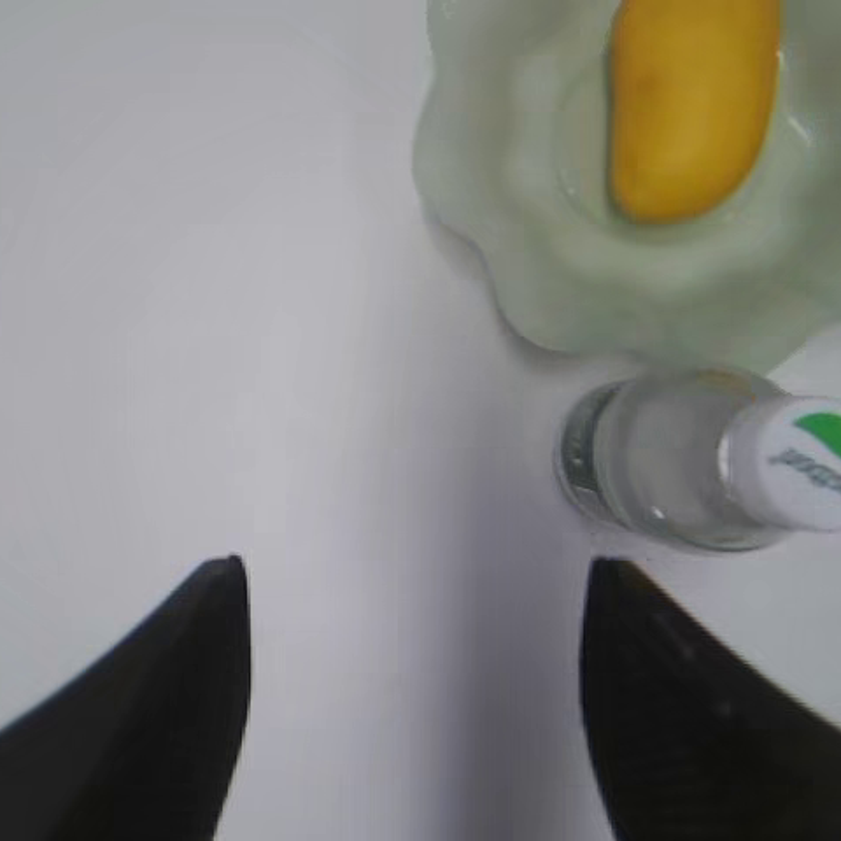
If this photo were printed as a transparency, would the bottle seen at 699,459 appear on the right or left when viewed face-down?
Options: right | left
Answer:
left
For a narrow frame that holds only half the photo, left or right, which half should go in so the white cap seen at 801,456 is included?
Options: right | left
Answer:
right
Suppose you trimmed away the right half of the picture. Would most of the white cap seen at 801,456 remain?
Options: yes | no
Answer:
no
